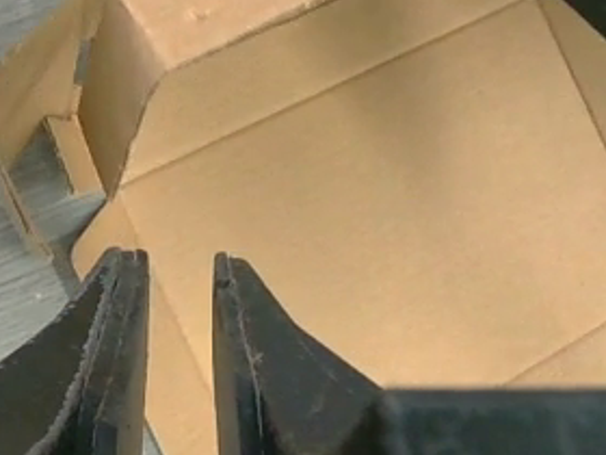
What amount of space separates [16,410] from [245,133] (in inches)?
9.22

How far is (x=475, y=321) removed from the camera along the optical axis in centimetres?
33.7

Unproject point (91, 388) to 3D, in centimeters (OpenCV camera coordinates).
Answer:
(-2.2, 1.6, 8.6)

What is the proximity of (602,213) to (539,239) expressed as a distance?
3.1cm

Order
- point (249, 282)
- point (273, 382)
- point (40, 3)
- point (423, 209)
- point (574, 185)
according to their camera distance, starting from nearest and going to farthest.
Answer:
point (273, 382) → point (249, 282) → point (40, 3) → point (423, 209) → point (574, 185)

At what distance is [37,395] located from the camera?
0.083m

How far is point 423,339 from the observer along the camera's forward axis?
1.081ft

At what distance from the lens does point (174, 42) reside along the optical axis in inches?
6.04

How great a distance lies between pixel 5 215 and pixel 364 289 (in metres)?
0.133

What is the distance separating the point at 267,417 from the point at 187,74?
23.6 centimetres

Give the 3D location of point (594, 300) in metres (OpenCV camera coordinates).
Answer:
(0.114, 0.028, 0.354)

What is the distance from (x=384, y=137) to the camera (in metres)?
0.325

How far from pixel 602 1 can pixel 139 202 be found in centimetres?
17.2

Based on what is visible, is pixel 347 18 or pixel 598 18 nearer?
pixel 598 18

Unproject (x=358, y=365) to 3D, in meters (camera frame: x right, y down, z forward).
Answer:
(0.019, 0.050, 0.320)

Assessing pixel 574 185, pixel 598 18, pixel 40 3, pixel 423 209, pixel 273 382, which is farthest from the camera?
pixel 574 185

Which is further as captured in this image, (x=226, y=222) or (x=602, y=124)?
(x=602, y=124)

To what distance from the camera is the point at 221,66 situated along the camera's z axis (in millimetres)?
303

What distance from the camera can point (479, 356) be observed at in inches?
13.25

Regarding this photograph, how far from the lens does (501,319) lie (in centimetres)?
34.1

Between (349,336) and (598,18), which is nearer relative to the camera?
(598,18)

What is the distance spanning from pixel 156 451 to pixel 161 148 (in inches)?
4.14

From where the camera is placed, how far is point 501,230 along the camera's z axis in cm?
34.2
